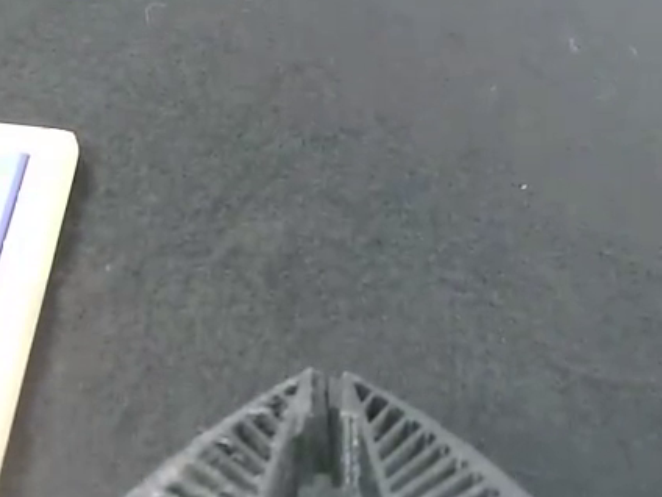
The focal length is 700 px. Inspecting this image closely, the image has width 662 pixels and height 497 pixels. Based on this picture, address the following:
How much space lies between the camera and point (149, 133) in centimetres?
23.2

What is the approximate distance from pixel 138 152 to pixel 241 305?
0.063 meters

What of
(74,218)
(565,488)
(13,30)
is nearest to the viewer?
(565,488)

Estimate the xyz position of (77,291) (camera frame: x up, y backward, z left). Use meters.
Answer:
(-0.012, -0.199, 0.068)

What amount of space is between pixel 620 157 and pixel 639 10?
85 mm

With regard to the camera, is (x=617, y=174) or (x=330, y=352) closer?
(x=330, y=352)

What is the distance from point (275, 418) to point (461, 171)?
0.138 meters

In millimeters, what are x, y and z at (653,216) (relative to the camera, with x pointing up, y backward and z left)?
(11, -227, -107)

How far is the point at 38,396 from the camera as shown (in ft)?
0.596

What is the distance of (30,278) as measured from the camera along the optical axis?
0.642 ft

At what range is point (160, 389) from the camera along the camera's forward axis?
18.4cm

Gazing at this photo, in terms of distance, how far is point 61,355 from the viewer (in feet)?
0.617

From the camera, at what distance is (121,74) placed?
246mm

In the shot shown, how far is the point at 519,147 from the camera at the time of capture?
23.9 cm

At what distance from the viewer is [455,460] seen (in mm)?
102

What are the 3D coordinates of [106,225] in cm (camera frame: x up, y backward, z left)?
(0.6, -21.1, 6.4)

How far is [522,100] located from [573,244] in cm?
6.3

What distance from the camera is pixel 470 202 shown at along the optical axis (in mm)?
225

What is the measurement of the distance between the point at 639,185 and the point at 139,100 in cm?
16.9

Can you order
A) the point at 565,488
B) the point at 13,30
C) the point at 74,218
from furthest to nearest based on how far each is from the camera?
1. the point at 13,30
2. the point at 74,218
3. the point at 565,488

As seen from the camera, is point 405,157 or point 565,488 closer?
point 565,488

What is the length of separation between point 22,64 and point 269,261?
110mm

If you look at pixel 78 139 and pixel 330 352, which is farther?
pixel 78 139
